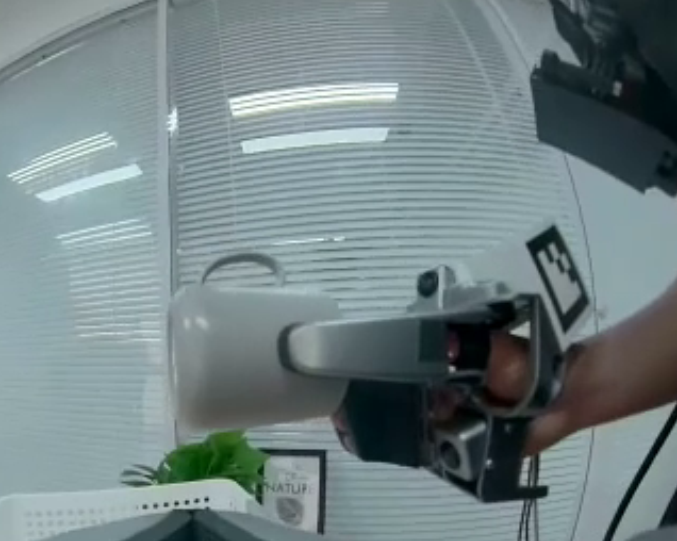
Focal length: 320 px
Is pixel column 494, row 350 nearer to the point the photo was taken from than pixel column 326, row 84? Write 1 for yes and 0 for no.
1
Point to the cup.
column 245, row 356
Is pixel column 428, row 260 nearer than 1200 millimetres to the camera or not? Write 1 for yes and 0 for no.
1
